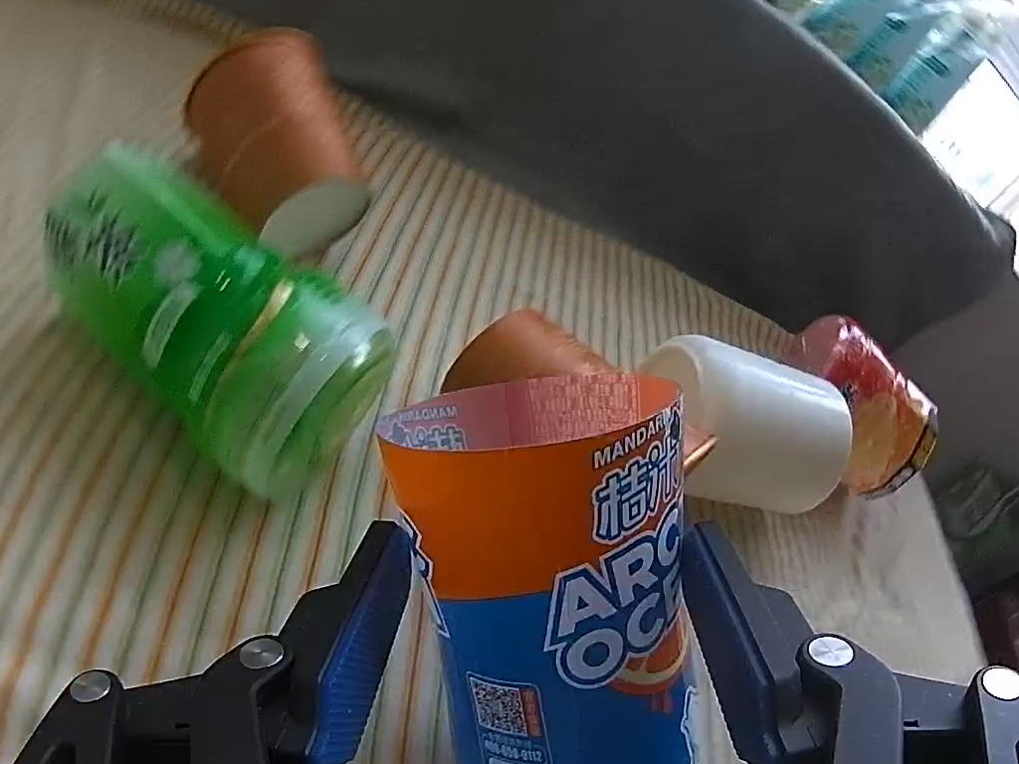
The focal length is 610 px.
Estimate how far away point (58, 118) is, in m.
0.20
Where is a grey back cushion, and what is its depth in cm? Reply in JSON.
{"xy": [555, 40], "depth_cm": 35.5}
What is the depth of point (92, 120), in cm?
21.6
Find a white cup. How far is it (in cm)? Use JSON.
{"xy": [782, 426], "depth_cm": 24.4}
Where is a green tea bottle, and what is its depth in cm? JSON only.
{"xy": [257, 349], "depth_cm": 13.9}
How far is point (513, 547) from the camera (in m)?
0.10
